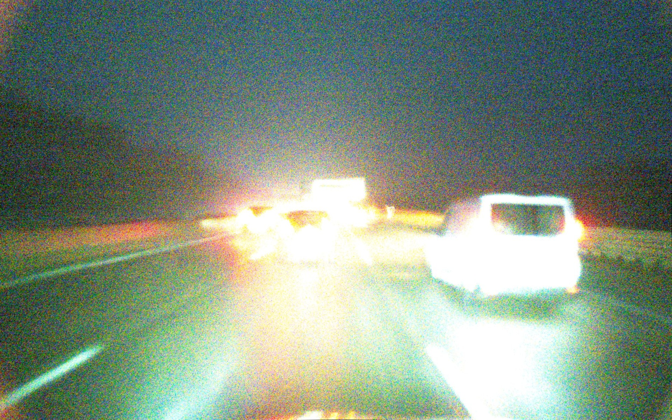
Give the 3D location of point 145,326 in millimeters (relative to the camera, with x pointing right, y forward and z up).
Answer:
(-2631, 7579, -1535)

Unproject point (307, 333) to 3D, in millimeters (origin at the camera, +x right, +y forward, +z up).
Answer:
(-439, 7288, -1553)

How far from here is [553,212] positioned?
762 cm

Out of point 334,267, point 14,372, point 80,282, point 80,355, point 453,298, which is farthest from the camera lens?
point 334,267

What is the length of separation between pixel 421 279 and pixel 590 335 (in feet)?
19.3

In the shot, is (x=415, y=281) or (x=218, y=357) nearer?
(x=218, y=357)

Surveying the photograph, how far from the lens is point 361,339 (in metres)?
6.91

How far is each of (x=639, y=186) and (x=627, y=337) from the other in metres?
2.00

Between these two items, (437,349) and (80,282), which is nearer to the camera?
(437,349)

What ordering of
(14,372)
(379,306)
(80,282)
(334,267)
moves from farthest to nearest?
(334,267), (80,282), (379,306), (14,372)

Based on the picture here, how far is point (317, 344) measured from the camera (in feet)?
21.6

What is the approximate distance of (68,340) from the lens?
6637 millimetres

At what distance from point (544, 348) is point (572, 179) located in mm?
2209

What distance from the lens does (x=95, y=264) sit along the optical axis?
1518 centimetres

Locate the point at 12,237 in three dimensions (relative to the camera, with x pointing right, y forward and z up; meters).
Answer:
(-8.15, 13.97, -0.72)

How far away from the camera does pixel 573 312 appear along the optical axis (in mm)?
7532

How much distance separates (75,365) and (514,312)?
5334mm

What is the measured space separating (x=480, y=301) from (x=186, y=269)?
883cm

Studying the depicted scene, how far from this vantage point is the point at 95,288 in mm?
10958

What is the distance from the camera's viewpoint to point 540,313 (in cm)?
757

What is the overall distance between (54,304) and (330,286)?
16.3 feet

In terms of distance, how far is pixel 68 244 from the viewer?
55.1 ft

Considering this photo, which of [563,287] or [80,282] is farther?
[80,282]
